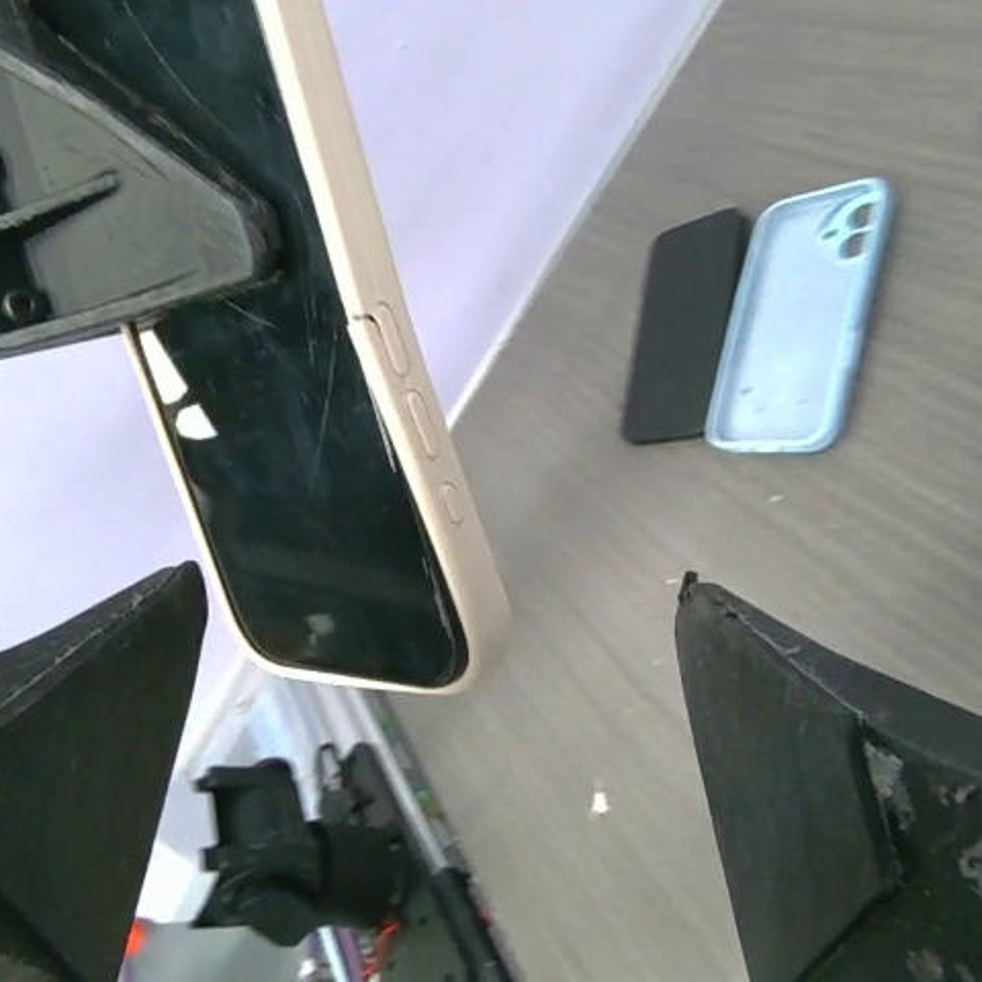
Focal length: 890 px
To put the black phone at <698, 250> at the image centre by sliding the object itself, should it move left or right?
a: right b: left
b
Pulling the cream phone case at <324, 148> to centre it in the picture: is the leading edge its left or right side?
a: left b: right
b
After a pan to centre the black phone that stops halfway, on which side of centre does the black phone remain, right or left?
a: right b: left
a
